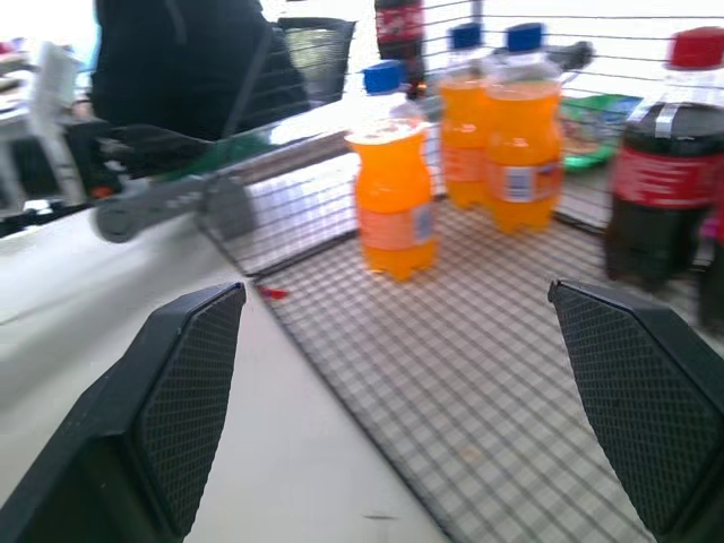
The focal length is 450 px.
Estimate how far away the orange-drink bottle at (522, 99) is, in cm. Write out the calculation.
Physical span ≈ 15.5 cm
Edge pixels: (521, 25), (525, 226)
Span in the image = sqrt((525 - 521)^2 + (226 - 25)^2) = 201 px
Depth = focal length * physical span / span in the image = 450 * 15.5 / 201 = 34.7 cm
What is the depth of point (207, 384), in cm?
7.6
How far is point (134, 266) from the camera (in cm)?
45.5
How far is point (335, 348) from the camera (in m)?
0.312
